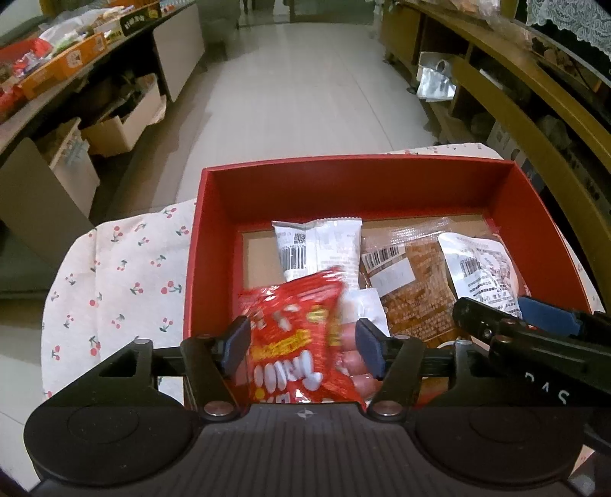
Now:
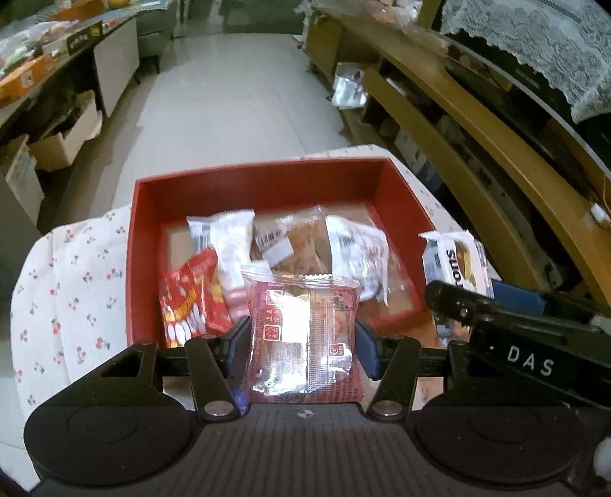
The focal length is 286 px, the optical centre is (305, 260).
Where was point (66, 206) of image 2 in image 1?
[123, 196]
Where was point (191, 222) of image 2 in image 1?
[279, 228]
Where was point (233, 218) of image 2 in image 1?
[336, 227]
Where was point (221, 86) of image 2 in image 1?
[294, 74]
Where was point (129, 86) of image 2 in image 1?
[195, 72]
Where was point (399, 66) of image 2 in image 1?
[494, 55]
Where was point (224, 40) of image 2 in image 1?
[292, 29]
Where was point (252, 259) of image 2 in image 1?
[360, 284]
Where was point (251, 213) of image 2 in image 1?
[358, 221]
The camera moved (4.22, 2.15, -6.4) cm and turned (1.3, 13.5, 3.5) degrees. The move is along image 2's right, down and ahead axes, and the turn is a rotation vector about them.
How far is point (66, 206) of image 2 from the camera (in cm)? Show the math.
Match in image 1: (123, 196)
Lens distortion: too large to triangulate
Estimated depth ≈ 60.5 cm
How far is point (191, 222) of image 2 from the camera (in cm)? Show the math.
Match in image 1: (279, 228)
Lens distortion: too large to triangulate
Estimated depth ≈ 27.9 cm
